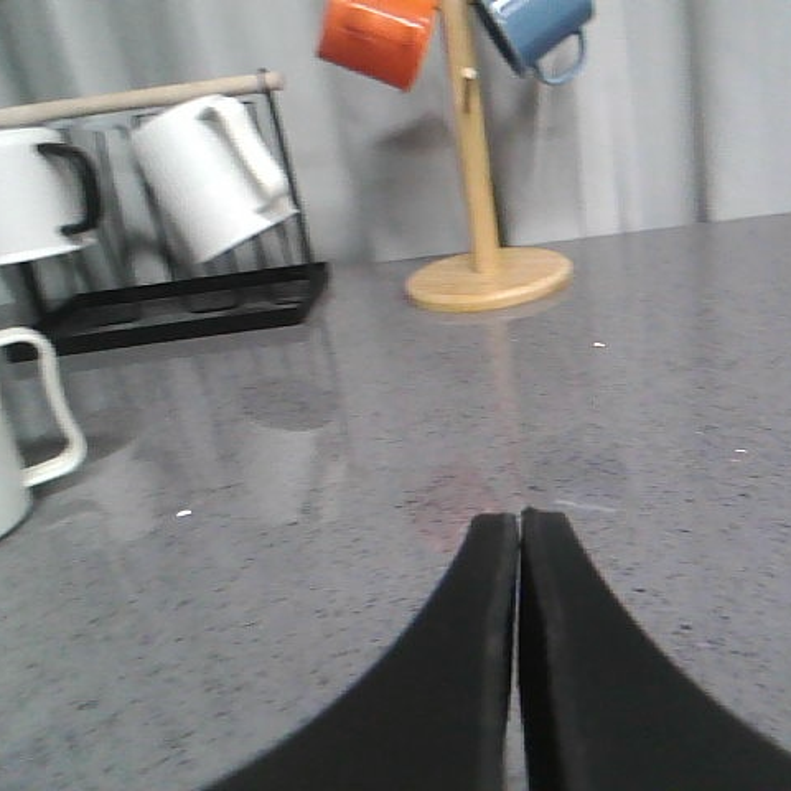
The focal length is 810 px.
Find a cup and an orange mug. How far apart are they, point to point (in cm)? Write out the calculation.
Cup: at (215, 177), depth ≈ 57.5 cm
Orange mug: at (373, 37), depth ≈ 56.8 cm
Offset in the image plane ≈ 14.8 cm
Depth offset = 57.5 - 56.8 = 0.7 cm
Straight-line distance = √(offset in the image plane² + depth offset²) = √(14.8² + 0.7²) = 14.8 cm
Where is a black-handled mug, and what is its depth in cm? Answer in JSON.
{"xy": [68, 152], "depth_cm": 59.4}
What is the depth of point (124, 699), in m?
0.27
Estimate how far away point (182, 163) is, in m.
0.57
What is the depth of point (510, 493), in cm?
36.5
